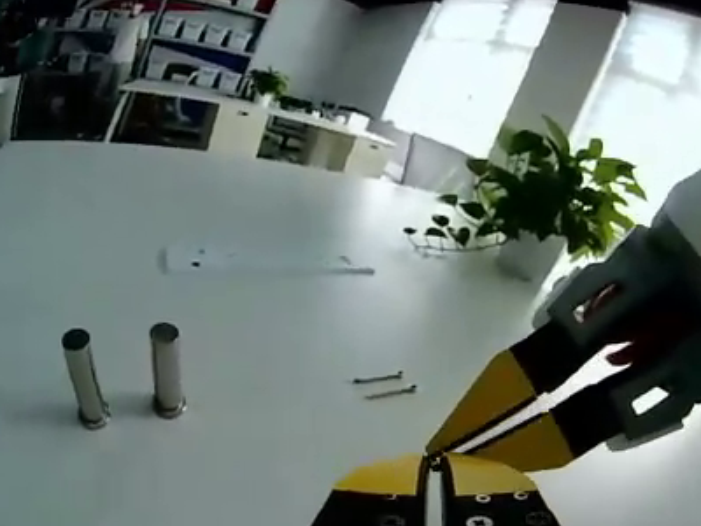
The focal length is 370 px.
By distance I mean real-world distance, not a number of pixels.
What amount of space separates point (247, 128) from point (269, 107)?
1.202 ft

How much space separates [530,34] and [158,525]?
3.757 meters

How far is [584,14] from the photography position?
6.746ft

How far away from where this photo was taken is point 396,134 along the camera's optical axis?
4058mm

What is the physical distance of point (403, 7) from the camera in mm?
4181

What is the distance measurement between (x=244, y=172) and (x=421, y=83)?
3625 millimetres

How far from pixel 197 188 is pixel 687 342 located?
27.63 inches

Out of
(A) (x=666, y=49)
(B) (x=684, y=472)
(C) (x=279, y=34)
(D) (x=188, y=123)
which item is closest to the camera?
(B) (x=684, y=472)

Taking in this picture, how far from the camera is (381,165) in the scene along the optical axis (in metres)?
3.412

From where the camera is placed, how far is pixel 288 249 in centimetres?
52.0

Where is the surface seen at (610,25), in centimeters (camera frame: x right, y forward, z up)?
(183.1, 188.6, 191.0)

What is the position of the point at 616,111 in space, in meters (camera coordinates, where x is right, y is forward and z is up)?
(1.812, 1.995, 1.151)

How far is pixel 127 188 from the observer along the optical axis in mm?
547

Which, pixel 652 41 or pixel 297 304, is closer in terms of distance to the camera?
pixel 297 304

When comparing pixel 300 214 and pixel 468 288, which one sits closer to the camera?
pixel 468 288

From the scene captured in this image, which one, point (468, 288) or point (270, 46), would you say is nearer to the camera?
point (468, 288)

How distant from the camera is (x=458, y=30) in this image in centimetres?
339.5

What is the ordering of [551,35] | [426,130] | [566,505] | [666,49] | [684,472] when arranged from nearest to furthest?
[566,505]
[684,472]
[666,49]
[551,35]
[426,130]

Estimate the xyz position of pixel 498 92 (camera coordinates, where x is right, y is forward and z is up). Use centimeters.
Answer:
(126.4, 293.4, 158.9)

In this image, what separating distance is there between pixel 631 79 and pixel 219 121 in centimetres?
305.3

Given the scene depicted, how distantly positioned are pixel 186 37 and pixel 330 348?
5225 mm

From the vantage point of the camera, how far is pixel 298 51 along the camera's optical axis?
476.9cm

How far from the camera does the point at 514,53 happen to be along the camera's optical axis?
2.796 meters
